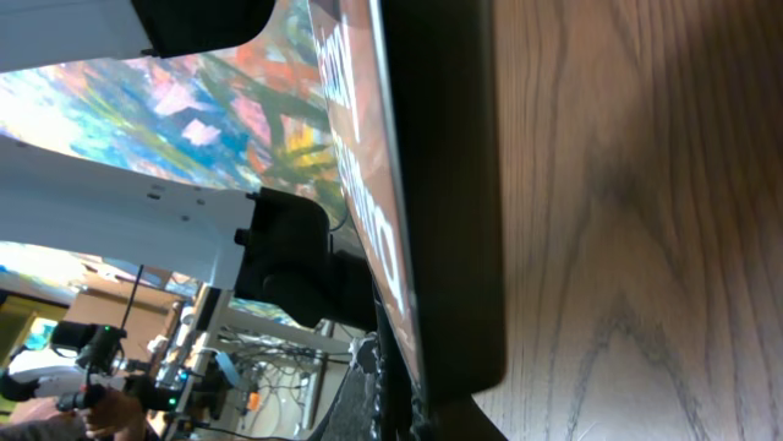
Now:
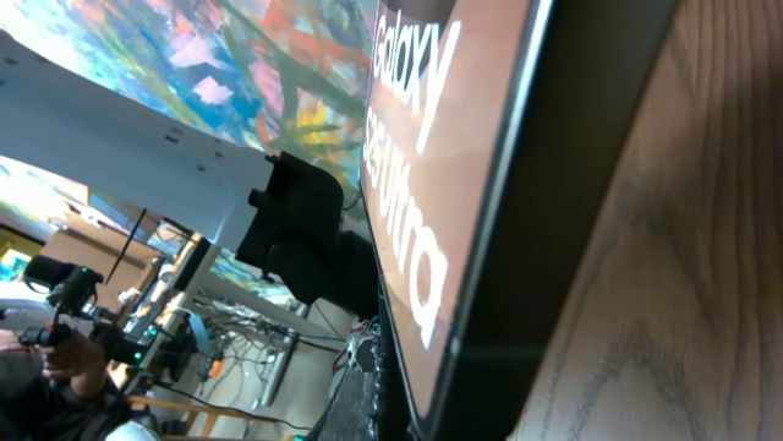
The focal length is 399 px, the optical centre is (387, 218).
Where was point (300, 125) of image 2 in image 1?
[290, 150]
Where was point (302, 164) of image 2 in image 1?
[283, 195]
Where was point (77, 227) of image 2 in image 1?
[97, 285]
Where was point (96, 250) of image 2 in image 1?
[118, 305]
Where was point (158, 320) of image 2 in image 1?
[186, 363]
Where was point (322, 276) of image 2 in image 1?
[319, 299]
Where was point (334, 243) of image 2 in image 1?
[325, 266]
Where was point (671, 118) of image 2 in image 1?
[622, 89]
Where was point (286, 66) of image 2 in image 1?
[266, 97]
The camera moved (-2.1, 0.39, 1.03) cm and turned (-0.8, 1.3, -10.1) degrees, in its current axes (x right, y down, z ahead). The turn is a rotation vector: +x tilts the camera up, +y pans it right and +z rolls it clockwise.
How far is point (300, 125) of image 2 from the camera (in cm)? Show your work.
Match in image 1: (290, 150)
Lens distortion: small
Without the rotation = (290, 150) rotated by (0.8, -1.3, 10.1) degrees = (294, 127)
Shift in x = 294 - 300 = -6 px, too small to triangulate
Depth: about 119.1 cm
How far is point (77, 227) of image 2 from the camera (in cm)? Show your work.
Match in image 1: (97, 285)
Lens distortion: small
Without the rotation = (97, 285) rotated by (0.8, -1.3, 10.1) degrees = (76, 227)
Shift in x = 76 - 77 = -1 px, too small to triangulate
Depth: about 307.6 cm
